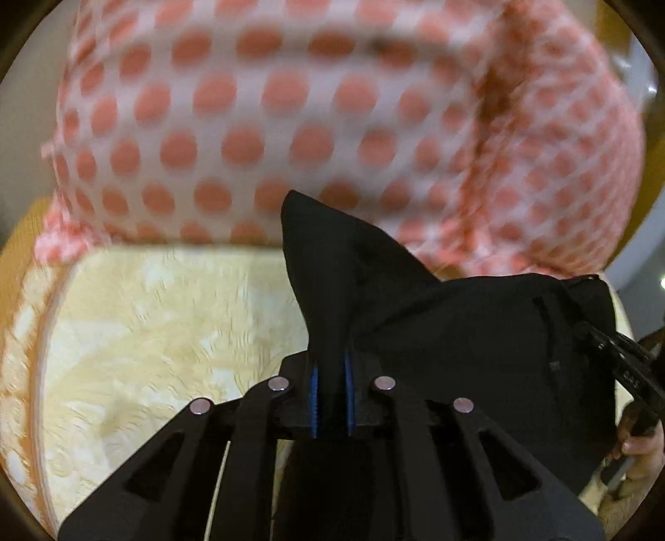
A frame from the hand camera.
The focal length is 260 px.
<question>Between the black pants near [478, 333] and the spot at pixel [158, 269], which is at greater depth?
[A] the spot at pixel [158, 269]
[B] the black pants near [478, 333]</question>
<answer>[A] the spot at pixel [158, 269]</answer>
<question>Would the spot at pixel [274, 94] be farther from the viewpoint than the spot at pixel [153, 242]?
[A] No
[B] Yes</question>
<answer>[A] No</answer>
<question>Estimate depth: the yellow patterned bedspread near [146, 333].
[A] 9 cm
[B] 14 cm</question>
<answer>[B] 14 cm</answer>
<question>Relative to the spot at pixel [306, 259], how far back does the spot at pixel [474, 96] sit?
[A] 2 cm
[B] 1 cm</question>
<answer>[A] 2 cm</answer>
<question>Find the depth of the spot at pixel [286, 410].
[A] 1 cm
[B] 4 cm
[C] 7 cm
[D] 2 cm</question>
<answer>[C] 7 cm</answer>
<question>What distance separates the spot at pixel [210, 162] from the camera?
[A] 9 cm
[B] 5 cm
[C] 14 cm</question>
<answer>[C] 14 cm</answer>
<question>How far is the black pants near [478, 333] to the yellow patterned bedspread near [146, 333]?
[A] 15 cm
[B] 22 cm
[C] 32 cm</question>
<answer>[B] 22 cm</answer>
